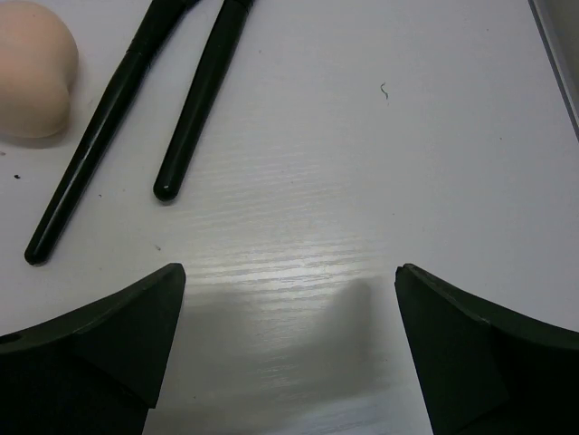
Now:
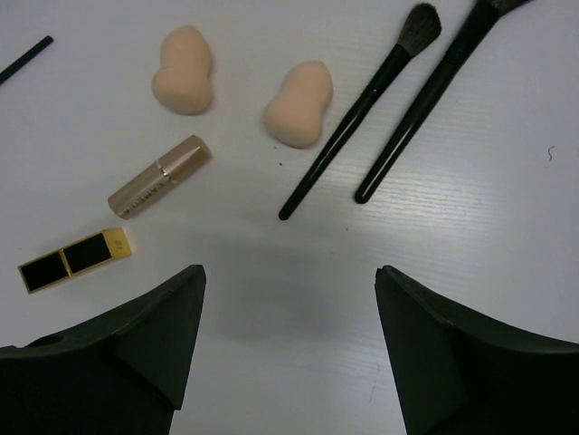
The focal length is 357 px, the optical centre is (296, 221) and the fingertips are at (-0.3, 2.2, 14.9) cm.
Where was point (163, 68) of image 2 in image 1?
out of view
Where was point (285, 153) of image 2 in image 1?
[22, 158]
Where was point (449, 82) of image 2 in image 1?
[242, 24]
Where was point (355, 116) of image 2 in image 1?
[123, 79]
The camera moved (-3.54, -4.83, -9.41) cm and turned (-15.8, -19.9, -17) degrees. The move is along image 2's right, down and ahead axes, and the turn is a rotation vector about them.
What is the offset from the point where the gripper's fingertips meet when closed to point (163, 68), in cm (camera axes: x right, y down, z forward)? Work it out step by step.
Match in image 1: out of view, so can't triangulate
Depth by eye ≈ 23.0 cm
Right of the camera = (x - centre x) * depth / focal length = (163 - 296) * 23.0 / 357 = -8.6 cm
Down from the camera = (y - centre y) * depth / focal length = (68 - 221) * 23.0 / 357 = -9.9 cm
From the fingertips = (right, down, depth) - fingertips = (-8.6, -9.9, 23.0) - (-0.3, 2.2, 14.9) = (-8.3, -12.1, 8.1) cm
Would closing now pinch that exact spot? no
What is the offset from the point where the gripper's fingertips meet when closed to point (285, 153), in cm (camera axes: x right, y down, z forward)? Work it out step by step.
Match in image 1: (22, 158)
Lens distortion: small
Without the rotation = (22, 158) rotated by (15.8, 19.9, 17) degrees = (204, 12)
Disparity in y = 12 - 153 = -141 px
Pixels from centre = 12 - 221 = -209 px
Depth = (focal length * move down - pixels from centre * move ahead) / disparity = (357 * (-4.83) - (-209) * (-9.41)) / (-141) = (-1724.31 - 1966.69) / (-141) = -3691 / (-141) = 26.2 cm
Right of the camera = (x - centre x) * depth / focal length = (285 - 296) * 26.2 / 357 = -0.8 cm
Down from the camera = (y - centre y) * depth / focal length = (153 - 221) * 26.2 / 357 = -5.0 cm
From the fingertips = (right, down, depth) - fingertips = (-0.8, -5.0, 26.2) - (-0.3, 2.2, 14.9) = (-0.5, -7.2, 11.3) cm
Would closing now pinch that exact spot? no
